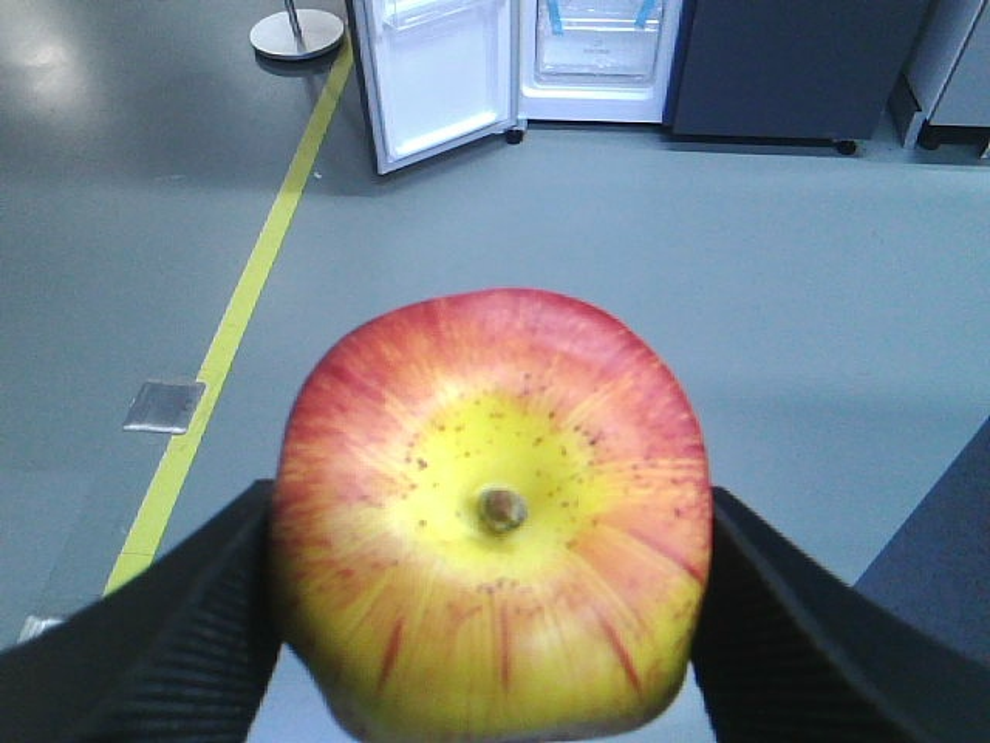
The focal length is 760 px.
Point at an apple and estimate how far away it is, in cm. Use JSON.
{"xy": [492, 499], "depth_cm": 10.4}
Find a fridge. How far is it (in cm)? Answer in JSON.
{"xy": [455, 73], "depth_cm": 170.7}
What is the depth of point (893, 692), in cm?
7.1
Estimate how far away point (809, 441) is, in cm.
133.6
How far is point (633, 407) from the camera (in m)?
0.11
